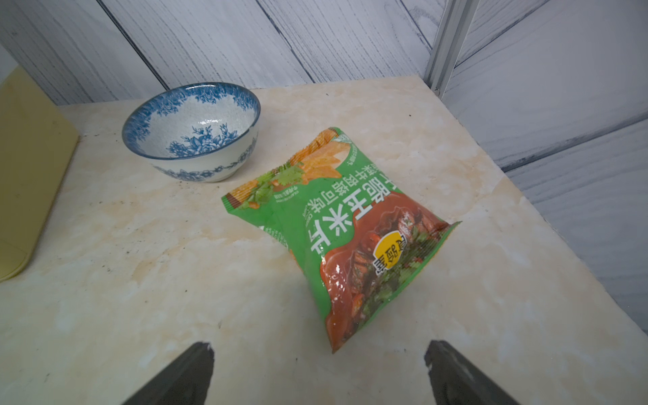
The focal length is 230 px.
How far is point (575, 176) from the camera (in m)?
0.237
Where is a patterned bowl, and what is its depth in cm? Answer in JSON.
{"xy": [192, 130], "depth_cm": 24.7}
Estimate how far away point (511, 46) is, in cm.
27.8
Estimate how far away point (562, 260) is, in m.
0.181
